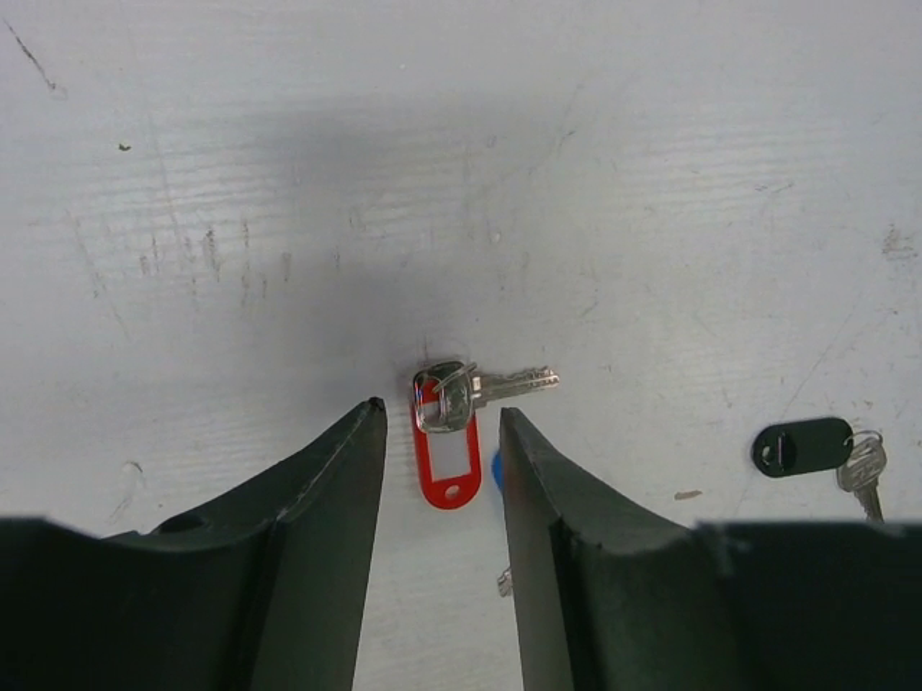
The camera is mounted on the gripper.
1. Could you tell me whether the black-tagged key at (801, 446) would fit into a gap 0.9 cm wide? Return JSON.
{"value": false}
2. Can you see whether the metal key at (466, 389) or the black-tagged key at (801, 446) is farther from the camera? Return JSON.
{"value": "black-tagged key"}
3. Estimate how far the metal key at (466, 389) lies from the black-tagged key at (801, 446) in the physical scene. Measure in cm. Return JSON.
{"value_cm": 14.8}
